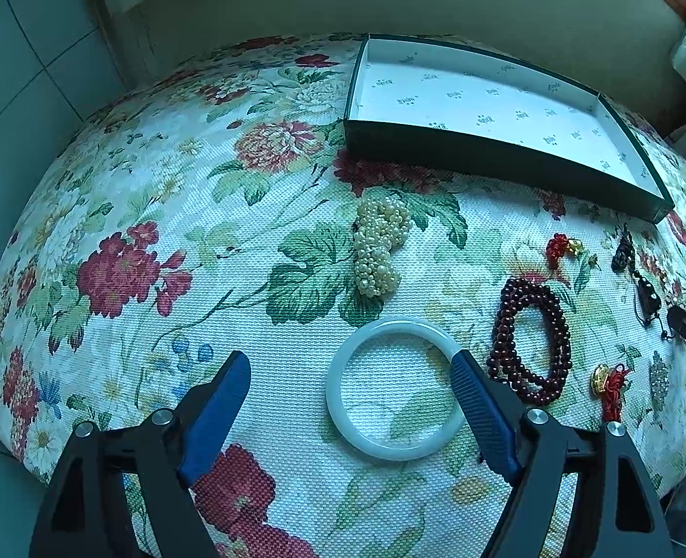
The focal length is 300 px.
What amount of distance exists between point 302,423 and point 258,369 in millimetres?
35

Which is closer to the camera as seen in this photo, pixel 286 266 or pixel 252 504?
pixel 252 504

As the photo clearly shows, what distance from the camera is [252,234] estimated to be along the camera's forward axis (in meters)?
0.179

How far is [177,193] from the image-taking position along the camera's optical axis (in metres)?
0.200

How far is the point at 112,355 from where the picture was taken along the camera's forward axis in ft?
0.473

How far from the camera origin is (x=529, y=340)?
14.3 centimetres

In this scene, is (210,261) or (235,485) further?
(210,261)

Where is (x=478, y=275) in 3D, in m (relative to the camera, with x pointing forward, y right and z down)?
(0.162, 0.078, -0.002)

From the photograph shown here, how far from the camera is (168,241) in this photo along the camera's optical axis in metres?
0.181

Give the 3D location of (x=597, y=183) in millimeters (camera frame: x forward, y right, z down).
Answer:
(168, 202, -76)

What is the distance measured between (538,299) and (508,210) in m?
0.070

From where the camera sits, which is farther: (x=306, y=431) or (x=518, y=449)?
(x=306, y=431)

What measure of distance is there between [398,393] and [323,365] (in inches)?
1.53

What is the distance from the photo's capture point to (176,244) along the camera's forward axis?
0.179 metres

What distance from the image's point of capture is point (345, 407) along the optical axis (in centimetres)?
13.4

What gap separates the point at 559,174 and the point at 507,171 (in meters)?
0.044

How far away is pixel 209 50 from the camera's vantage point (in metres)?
0.402
